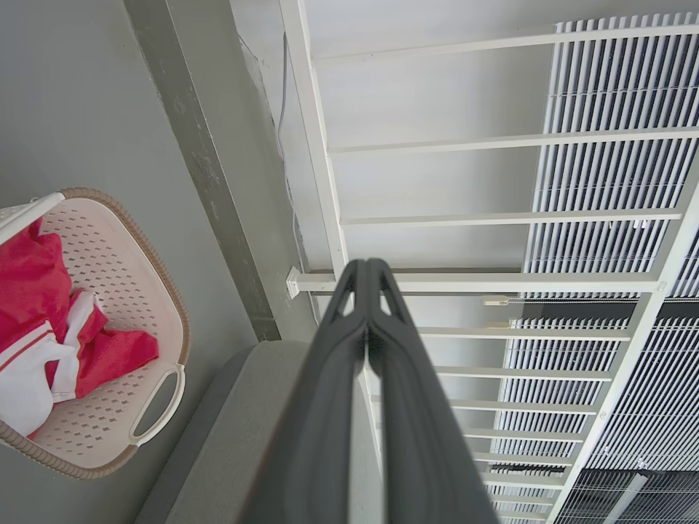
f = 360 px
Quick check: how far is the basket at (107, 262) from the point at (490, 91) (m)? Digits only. 0.917
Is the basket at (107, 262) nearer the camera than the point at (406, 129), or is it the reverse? basket at (107, 262)
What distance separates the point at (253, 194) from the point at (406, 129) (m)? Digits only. 0.469
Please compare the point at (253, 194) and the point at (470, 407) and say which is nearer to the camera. point at (253, 194)
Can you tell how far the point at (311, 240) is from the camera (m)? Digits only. 1.219
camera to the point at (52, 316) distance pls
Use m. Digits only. 0.393
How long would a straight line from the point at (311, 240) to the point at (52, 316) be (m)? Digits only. 0.862
